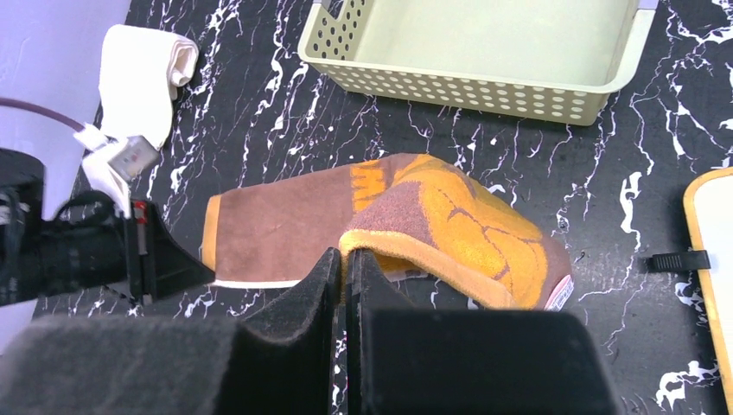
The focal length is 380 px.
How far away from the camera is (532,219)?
0.34 metres

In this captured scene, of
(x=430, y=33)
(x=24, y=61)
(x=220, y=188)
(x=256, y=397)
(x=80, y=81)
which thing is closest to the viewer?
(x=256, y=397)

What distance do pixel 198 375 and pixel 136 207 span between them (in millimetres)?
361

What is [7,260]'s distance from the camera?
0.887 feet

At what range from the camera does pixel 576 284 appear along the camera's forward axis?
0.31m

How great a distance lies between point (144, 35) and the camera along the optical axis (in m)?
0.56

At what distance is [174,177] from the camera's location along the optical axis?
54.8cm

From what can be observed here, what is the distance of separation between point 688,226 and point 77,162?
0.87 m

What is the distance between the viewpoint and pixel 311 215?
434 millimetres

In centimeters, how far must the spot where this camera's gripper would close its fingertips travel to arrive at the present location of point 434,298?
23.5

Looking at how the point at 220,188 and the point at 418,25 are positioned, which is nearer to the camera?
the point at 418,25

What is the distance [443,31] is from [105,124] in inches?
22.02

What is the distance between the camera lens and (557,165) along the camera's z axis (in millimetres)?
338

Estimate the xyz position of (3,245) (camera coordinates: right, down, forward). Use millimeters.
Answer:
(-259, 24, 265)

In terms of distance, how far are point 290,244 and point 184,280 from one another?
0.386 feet

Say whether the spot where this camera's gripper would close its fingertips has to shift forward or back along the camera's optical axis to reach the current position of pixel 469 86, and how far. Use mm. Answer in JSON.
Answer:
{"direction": "forward", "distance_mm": 171}

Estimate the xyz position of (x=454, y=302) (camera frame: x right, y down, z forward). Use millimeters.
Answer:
(82, 85, 351)

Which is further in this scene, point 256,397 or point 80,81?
point 80,81

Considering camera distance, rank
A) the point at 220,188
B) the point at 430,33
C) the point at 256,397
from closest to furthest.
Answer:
the point at 256,397, the point at 430,33, the point at 220,188

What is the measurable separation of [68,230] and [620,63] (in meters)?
0.45

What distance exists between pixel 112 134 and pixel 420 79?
541 mm

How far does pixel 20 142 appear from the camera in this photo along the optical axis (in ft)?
1.97

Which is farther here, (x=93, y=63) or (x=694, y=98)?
(x=93, y=63)

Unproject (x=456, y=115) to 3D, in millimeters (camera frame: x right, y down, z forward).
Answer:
(93, -99, 387)

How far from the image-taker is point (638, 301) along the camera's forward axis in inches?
11.61

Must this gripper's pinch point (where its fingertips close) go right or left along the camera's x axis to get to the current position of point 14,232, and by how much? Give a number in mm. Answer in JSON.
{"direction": "left", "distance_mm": 240}

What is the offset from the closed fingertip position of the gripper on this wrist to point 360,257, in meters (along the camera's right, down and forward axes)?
(0.006, -0.002, -0.021)
